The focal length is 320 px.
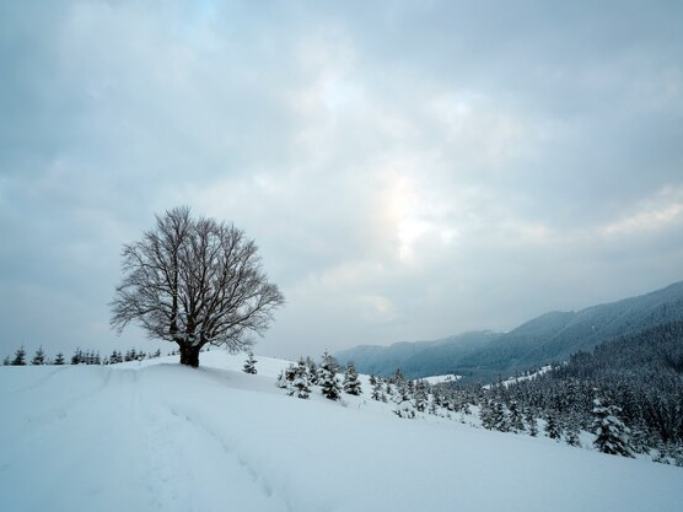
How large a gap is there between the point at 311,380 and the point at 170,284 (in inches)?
758

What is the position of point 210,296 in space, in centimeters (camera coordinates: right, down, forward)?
(-801, 247, 1914)

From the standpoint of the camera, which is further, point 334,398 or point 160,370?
point 334,398

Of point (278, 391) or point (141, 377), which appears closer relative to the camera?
point (141, 377)

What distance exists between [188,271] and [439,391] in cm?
7354

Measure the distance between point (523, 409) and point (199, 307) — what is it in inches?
3044

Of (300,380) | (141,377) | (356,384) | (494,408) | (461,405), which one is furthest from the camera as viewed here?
(461,405)

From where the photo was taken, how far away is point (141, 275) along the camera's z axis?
17907mm

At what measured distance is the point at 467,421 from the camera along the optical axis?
2129 inches

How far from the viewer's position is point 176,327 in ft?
59.9

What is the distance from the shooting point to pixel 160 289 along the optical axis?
1827 centimetres

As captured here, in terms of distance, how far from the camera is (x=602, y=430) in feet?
93.3

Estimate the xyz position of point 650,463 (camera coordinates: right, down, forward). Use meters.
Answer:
(6.31, 4.26, 6.65)

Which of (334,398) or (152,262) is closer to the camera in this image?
(152,262)

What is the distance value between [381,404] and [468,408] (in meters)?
51.7

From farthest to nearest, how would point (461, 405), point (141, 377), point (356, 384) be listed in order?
point (461, 405)
point (356, 384)
point (141, 377)

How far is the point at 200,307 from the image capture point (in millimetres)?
18962

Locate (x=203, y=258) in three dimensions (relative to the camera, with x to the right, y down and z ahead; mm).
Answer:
(-8576, 163, 19416)

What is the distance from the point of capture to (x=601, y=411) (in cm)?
2866

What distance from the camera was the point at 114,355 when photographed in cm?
7168

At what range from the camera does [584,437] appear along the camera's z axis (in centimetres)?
6620

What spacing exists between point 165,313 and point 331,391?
17011 mm

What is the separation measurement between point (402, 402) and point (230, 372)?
3603cm
